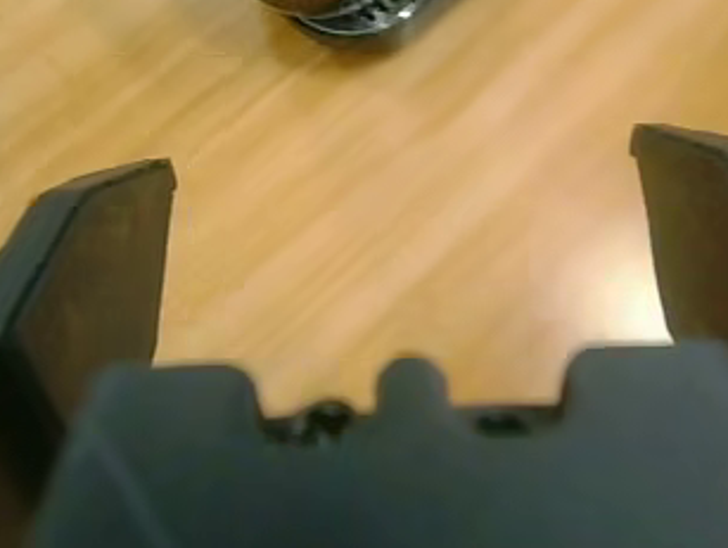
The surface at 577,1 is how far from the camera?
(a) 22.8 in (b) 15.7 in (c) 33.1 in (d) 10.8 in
d
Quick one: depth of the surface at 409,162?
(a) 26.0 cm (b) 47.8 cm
a
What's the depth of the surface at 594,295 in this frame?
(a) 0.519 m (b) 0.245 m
b
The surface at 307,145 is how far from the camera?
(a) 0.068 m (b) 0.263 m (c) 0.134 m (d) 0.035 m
b
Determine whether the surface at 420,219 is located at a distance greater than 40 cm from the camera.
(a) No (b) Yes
a
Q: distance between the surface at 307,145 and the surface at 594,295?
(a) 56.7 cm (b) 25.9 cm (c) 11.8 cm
c
